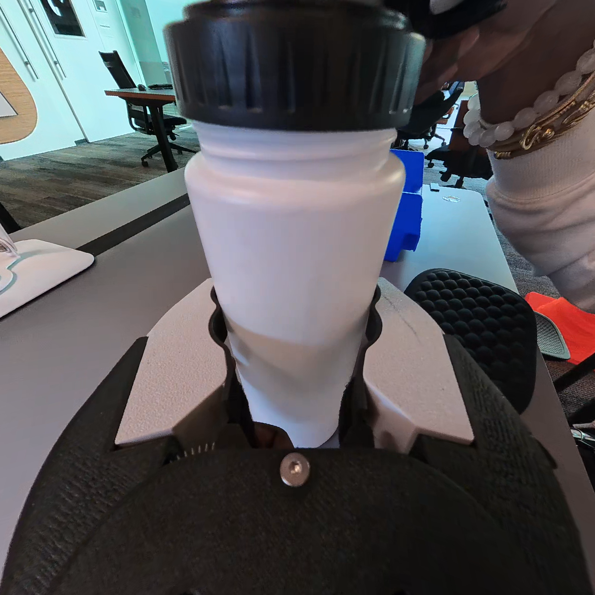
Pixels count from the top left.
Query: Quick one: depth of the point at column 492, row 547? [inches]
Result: I'd estimate 1.6 inches.
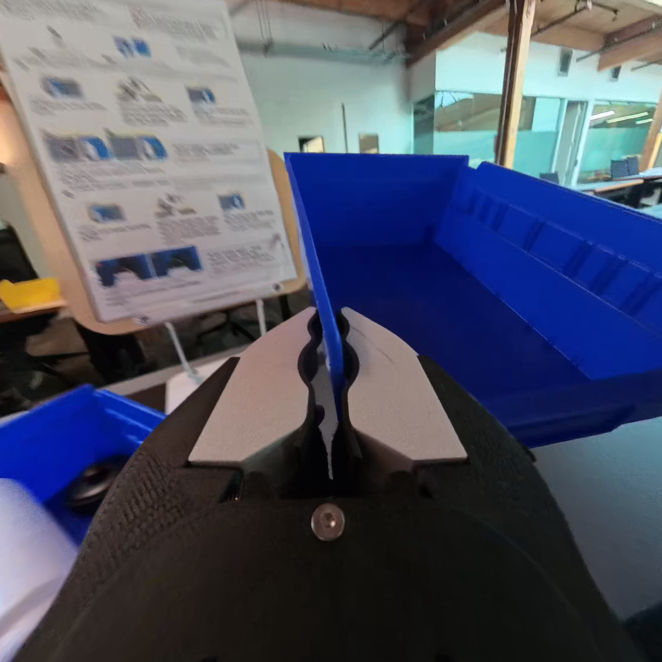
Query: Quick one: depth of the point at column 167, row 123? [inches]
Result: I'd estimate 15.1 inches.
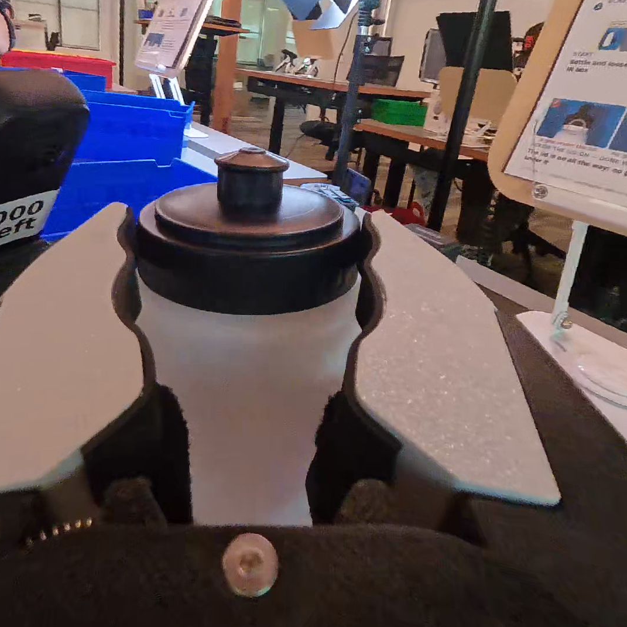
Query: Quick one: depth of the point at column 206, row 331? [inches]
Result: I'd estimate 14.1 inches.
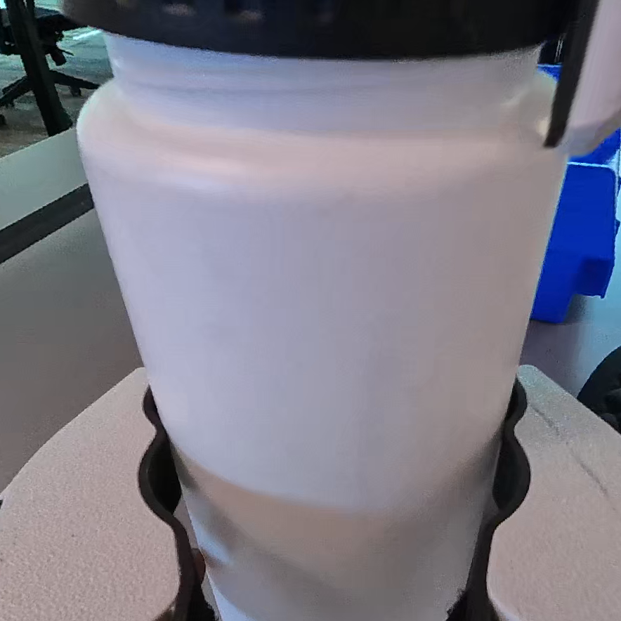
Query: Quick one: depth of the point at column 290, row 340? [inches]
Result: I'd estimate 2.9 inches.
